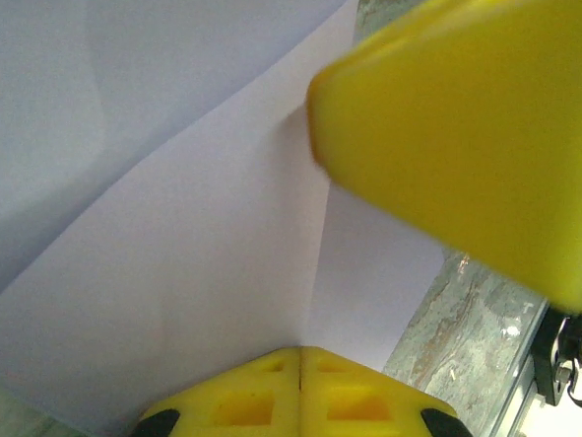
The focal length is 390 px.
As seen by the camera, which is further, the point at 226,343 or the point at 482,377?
the point at 482,377

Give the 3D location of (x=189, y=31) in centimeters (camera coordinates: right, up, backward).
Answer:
(-1.8, 3.2, -6.7)

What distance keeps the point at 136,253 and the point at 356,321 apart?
0.068 m

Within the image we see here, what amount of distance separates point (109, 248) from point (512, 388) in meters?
0.242

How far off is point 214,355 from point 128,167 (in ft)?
0.132

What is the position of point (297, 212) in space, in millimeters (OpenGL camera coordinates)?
(2, 1, -89)

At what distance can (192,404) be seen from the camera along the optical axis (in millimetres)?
65

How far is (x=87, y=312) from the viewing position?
60mm

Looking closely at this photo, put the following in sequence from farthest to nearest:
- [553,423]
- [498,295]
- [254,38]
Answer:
[553,423], [498,295], [254,38]

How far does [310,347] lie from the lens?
8.9 centimetres

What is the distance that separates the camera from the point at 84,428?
6.3 centimetres

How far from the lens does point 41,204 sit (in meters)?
0.055

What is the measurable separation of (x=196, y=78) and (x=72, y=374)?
0.053 m

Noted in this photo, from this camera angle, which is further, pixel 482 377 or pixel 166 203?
pixel 482 377

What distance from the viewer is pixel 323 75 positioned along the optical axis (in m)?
0.056

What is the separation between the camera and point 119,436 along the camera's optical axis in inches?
2.61

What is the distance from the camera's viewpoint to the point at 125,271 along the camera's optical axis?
0.064m

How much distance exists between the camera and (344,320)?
0.106m

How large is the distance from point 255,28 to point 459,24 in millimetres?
47

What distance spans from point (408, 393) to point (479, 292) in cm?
11.7

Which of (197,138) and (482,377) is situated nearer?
(197,138)

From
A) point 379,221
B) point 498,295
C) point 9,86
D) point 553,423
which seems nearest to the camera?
point 9,86

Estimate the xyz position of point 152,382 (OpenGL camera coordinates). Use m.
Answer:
(-0.025, -0.029, -0.069)
